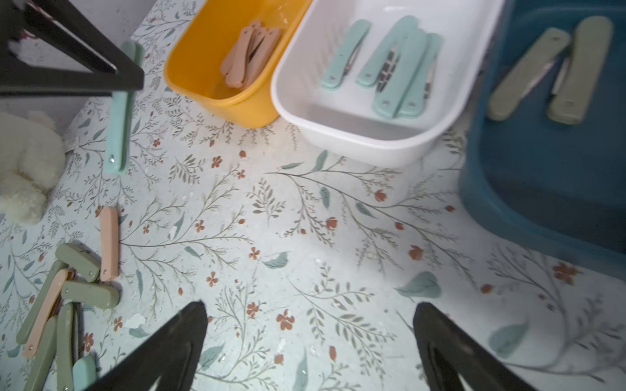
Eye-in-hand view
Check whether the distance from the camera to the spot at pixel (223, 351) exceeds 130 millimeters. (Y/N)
Y
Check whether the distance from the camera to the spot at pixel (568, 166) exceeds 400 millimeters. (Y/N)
N
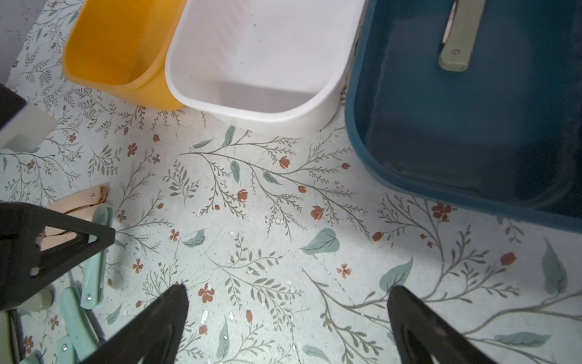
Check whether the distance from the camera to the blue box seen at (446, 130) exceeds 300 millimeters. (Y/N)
N
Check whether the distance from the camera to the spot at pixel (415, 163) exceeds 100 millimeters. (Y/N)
Y
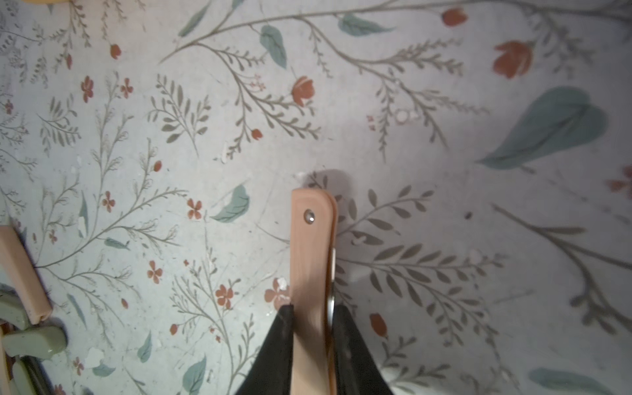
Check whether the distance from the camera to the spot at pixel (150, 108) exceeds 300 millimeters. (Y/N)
N
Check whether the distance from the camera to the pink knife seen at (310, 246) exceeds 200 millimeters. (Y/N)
N
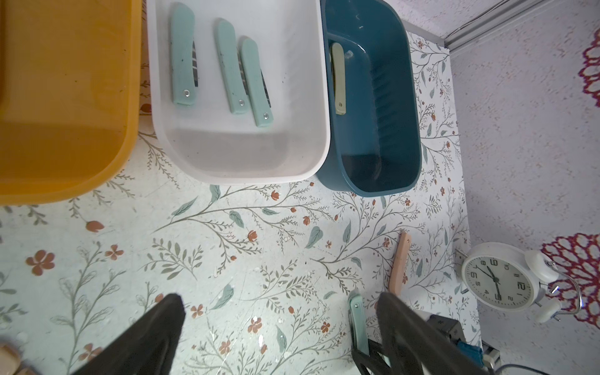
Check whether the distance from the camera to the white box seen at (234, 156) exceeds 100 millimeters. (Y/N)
Y
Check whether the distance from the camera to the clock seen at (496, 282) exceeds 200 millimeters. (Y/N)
Y
